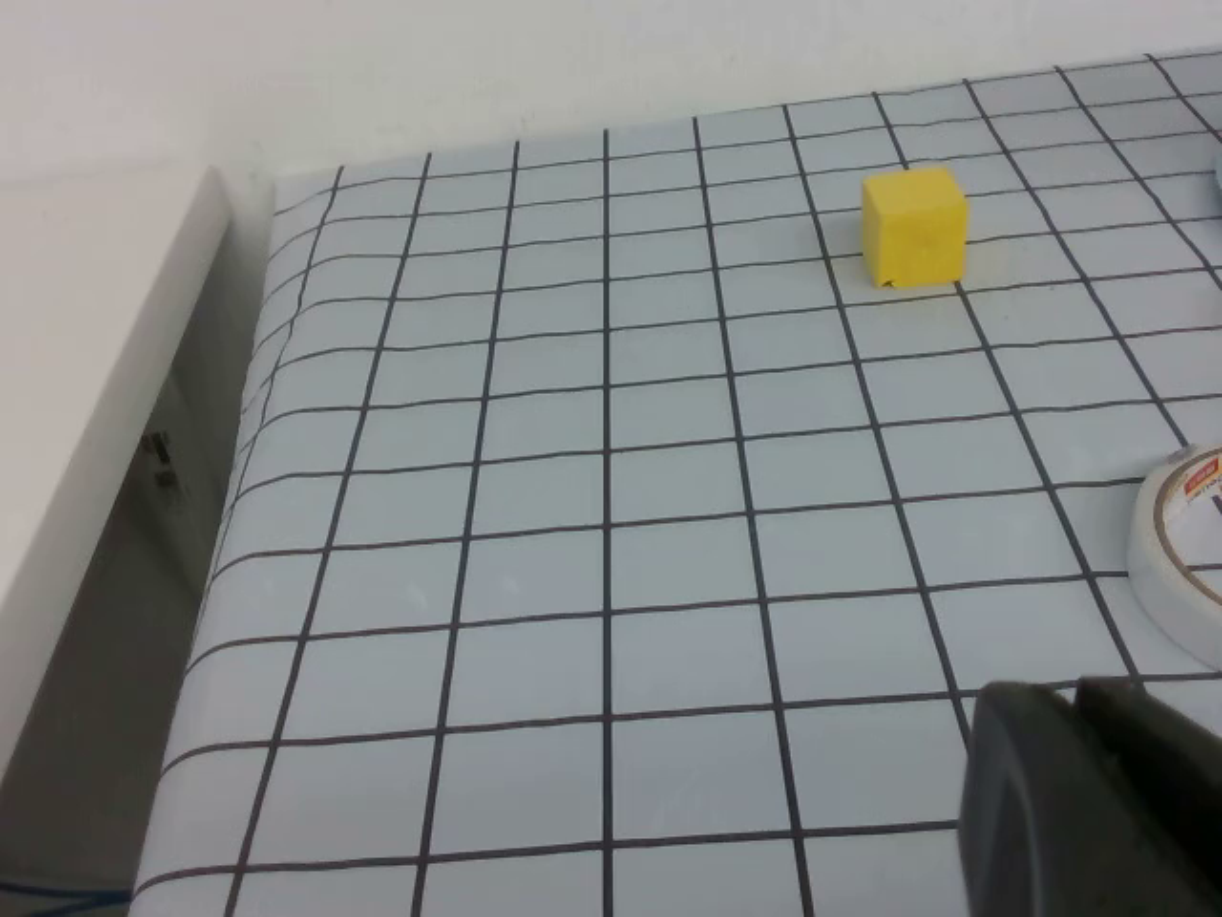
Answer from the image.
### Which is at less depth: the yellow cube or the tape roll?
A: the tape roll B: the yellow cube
A

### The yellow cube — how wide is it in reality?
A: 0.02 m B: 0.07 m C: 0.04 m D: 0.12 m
C

